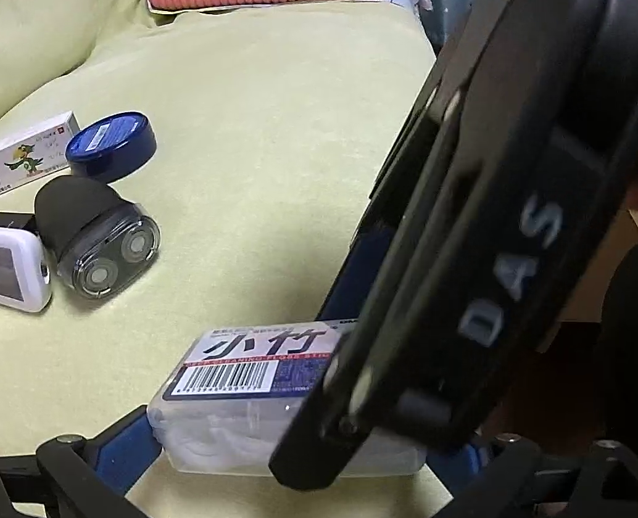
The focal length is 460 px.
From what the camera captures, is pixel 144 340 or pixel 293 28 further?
pixel 293 28

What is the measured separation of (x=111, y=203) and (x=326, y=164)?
132 millimetres

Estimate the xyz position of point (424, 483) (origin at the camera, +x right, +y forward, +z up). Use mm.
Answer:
(38, 143, -77)

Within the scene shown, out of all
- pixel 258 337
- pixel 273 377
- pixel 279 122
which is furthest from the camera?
pixel 279 122

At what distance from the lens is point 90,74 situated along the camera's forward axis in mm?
554

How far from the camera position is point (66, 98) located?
0.485 metres

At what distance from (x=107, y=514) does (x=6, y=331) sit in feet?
0.676

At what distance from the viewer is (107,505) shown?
0.212ft

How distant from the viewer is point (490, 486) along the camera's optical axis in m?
0.072

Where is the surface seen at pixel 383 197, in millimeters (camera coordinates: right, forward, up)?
(21, 150, 21)

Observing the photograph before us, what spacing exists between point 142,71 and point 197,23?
27.6cm

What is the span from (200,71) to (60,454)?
0.457m

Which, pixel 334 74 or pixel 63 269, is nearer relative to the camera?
pixel 63 269

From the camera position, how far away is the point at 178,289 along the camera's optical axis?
8.54 inches

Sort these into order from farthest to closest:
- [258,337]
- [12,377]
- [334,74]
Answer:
[334,74], [12,377], [258,337]

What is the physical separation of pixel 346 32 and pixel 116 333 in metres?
0.472

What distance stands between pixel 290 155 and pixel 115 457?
22.9 cm

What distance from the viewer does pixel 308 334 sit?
0.483ft

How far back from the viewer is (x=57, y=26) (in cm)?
60.2

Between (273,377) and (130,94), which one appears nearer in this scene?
(273,377)

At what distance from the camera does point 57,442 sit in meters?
0.087

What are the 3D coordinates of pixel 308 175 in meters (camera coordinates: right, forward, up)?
(-0.006, 0.277, 0.051)

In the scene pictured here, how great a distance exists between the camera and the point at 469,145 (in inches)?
2.61
